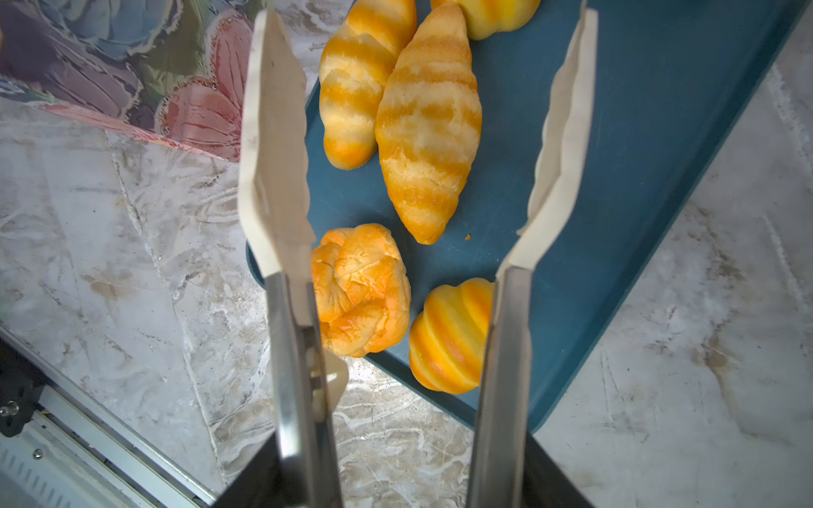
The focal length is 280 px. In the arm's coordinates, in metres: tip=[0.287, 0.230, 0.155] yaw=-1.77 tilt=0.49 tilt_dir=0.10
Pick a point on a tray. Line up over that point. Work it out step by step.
Tray: pixel (687, 55)
Spot straight below the gripper: (425, 334)
Offset right in the picture ≈ 0.176 m
Offset up in the picture ≈ 0.178 m
Picture right, in the arm's axes = (cos(yaw), sin(yaw)) = (cos(-1.77), sin(-1.77)) = (-0.198, -0.980)
Picture up, in the arm's axes = (-sin(yaw), cos(yaw)) = (0.980, -0.198)
Move = offset right × picture right + offset up × picture up = 0.176 × (-0.198, -0.980) + 0.178 × (0.980, -0.198) = (0.140, -0.208) m
Goal = tip + move = (0.287, 0.230) + (0.140, -0.208) = (0.427, 0.022) m
Distance to move = √(0.140² + (-0.208)²) = 0.251 m
Lined up already (within 0.02 m)? 0.251 ≥ 0.02, so no
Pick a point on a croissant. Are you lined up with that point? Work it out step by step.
Croissant: pixel (430, 110)
Spot straight below the gripper: (425, 334)
Offset right in the picture ≈ 0.004 m
Offset up in the picture ≈ 0.128 m
Picture right, in the arm's axes = (cos(yaw), sin(yaw)) = (cos(-1.77), sin(-1.77)) = (-0.198, -0.980)
Picture up, in the arm's axes = (-sin(yaw), cos(yaw)) = (0.980, -0.198)
Move = offset right × picture right + offset up × picture up = 0.004 × (-0.198, -0.980) + 0.128 × (0.980, -0.198) = (0.125, -0.029) m
Goal = tip + move = (0.287, 0.230) + (0.125, -0.029) = (0.412, 0.201) m
Distance to move = √(0.125² + (-0.029)²) = 0.128 m
Lined up (within 0.02 m)? 0.128 ≥ 0.02, so no
